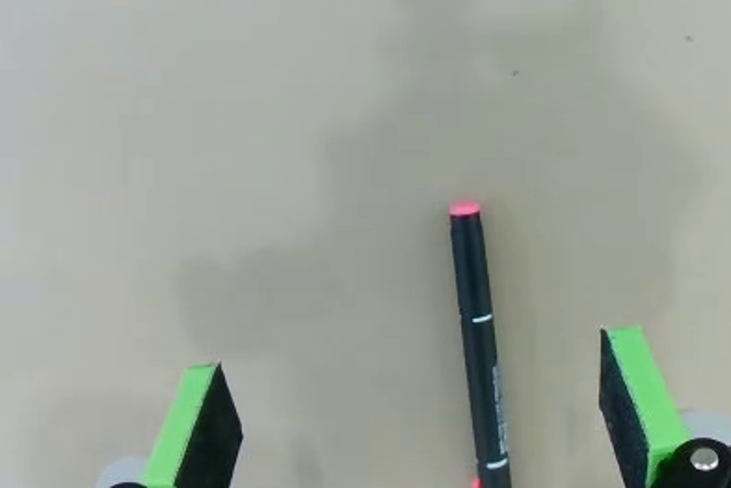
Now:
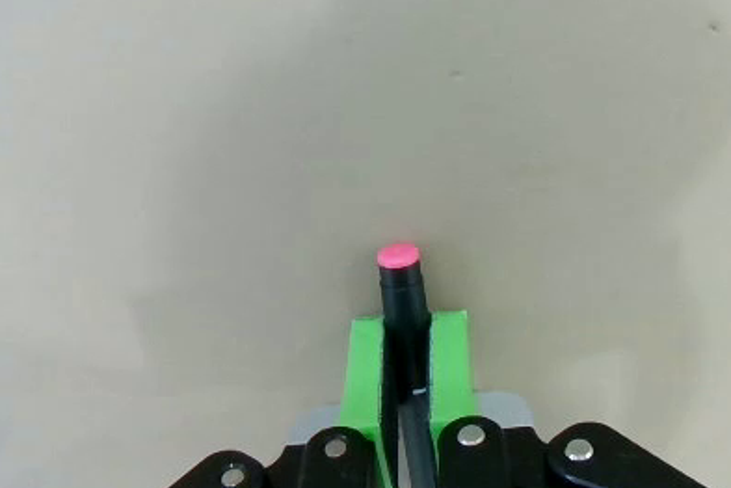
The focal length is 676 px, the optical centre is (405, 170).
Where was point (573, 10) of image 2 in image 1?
[580, 28]
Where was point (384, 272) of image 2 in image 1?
[453, 219]
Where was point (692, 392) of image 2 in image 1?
[703, 333]
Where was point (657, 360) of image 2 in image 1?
[670, 302]
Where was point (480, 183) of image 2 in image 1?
[523, 156]
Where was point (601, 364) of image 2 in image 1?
[625, 306]
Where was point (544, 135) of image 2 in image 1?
[566, 118]
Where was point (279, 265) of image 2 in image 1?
[375, 226]
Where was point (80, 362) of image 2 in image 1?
[204, 321]
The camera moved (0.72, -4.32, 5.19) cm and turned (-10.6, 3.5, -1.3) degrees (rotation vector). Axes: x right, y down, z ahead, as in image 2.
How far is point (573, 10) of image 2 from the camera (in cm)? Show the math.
In image 1: (580, 28)
Lens distortion: too large to triangulate
Depth by eye: about 13.3 cm
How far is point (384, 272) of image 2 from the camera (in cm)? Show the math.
In image 1: (453, 219)
Lens distortion: small
With the camera's turn undone = (453, 219) rotated by (10.6, -3.5, 1.3) degrees = (412, 94)
Disparity in y = 94 - 272 = -178 px
Pixels from centre = 94 - 170 = -76 px
Depth = (focal length * move down - pixels from centre * move ahead) / disparity = (676 * (-4.32) - (-76) * 5.19) / (-178) = (-2920.32 - (-394.44)) / (-178) = -2525.88 / (-178) = 14.2 cm
